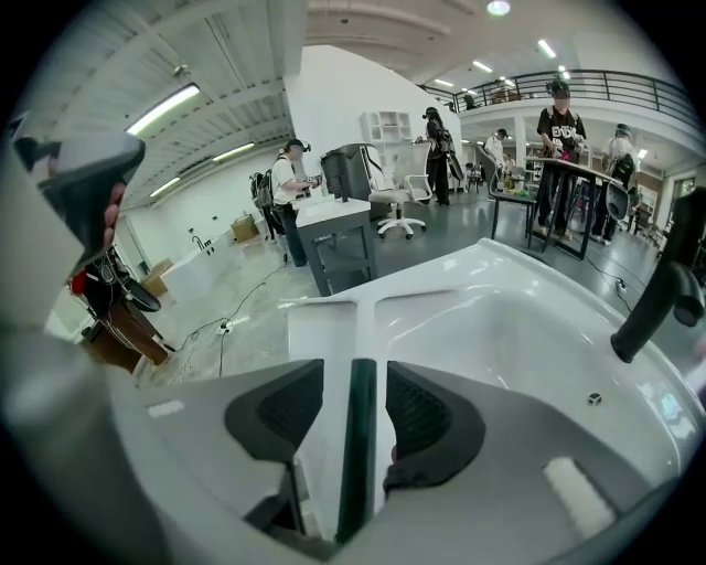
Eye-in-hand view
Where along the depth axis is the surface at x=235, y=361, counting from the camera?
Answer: Roughly 1.05m
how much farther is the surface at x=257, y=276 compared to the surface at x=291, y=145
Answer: Roughly 0.80m
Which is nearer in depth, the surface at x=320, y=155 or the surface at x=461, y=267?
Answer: The surface at x=461, y=267
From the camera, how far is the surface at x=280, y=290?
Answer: Roughly 1.74m
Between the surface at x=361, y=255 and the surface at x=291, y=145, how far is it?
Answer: Roughly 1.46m
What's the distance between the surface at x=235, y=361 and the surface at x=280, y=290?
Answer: Roughly 0.87m
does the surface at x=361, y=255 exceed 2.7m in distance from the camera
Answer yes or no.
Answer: No
